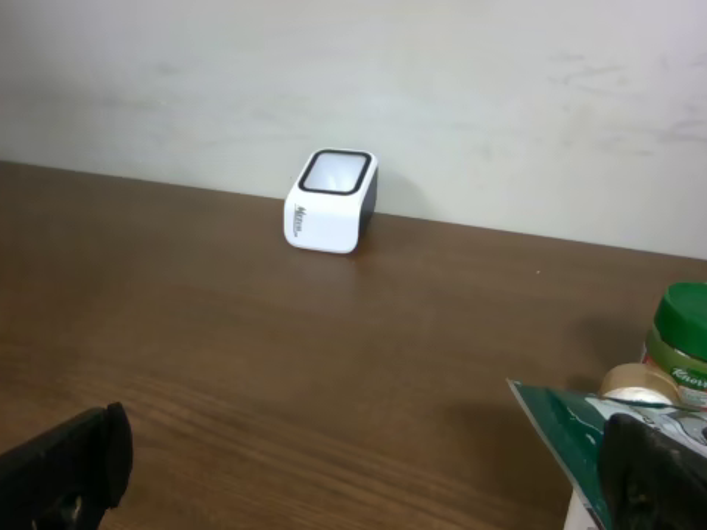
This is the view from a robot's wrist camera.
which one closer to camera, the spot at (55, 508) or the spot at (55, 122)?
The spot at (55, 508)

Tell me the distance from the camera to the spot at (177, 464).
About 11.8 inches

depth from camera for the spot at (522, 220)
About 23.6 inches

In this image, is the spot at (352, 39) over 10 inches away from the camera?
Yes

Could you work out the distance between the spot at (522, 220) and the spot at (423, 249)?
About 5.5 inches

